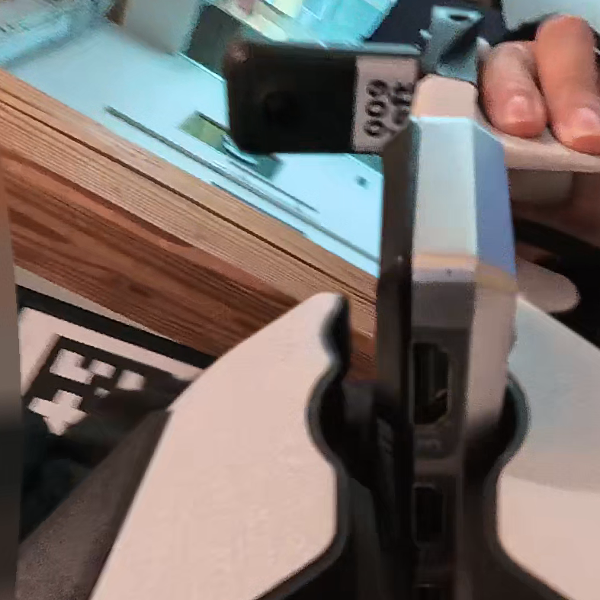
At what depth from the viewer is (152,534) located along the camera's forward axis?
77 mm

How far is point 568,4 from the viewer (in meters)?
0.89

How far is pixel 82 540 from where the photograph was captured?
78 mm

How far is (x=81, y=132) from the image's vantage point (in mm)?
948

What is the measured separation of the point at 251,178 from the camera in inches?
191.49

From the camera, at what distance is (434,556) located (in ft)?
0.30

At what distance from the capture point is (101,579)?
72 mm

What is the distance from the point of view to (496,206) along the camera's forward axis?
7.7 centimetres
